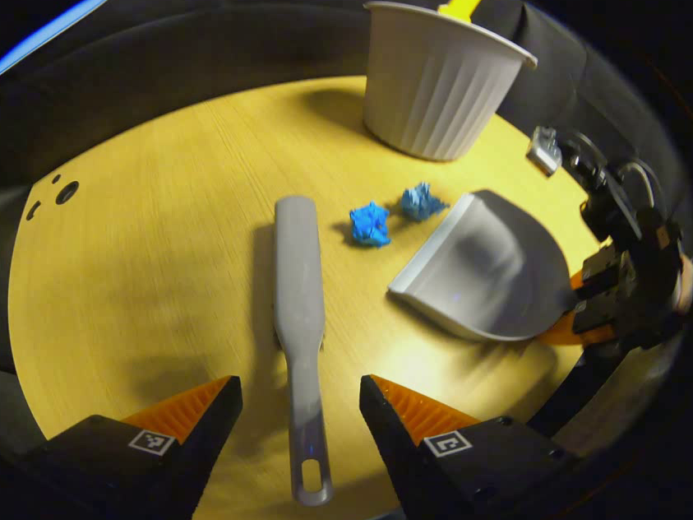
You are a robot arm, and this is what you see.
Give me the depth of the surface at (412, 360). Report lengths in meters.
0.235 m
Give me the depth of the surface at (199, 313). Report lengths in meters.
0.211 m
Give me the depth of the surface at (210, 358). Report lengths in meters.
0.196 m
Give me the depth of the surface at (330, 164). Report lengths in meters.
0.324 m
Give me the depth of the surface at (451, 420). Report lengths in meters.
0.091 m
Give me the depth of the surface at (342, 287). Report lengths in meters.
0.255 m
